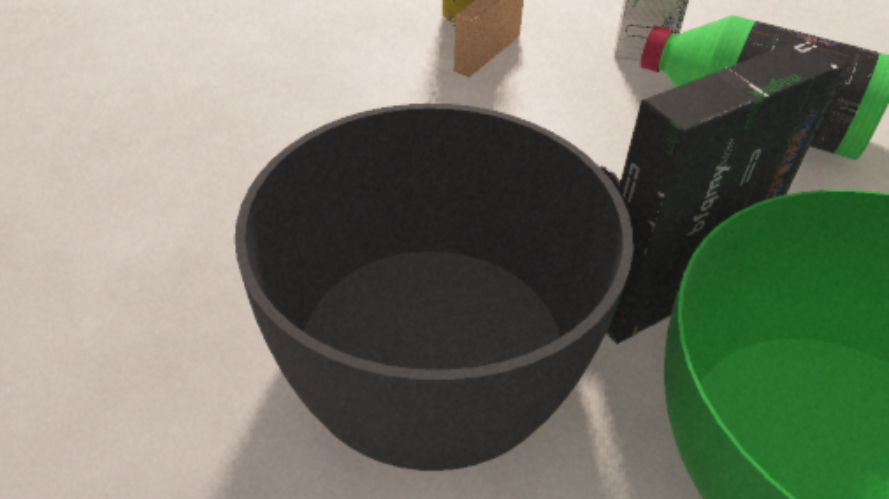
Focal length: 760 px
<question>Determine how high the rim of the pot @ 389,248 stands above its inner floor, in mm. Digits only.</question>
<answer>90</answer>
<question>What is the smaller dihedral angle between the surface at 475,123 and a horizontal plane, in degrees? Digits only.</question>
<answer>89</answer>
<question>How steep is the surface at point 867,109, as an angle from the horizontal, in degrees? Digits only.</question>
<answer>63</answer>
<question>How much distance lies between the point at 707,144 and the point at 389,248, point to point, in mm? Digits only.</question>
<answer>187</answer>
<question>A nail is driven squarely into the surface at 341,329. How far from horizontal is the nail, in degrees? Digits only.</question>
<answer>90</answer>
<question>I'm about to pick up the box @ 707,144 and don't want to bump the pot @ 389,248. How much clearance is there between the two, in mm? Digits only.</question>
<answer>5</answer>
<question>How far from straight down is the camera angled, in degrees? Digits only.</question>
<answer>45</answer>
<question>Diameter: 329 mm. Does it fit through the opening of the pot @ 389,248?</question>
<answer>No</answer>
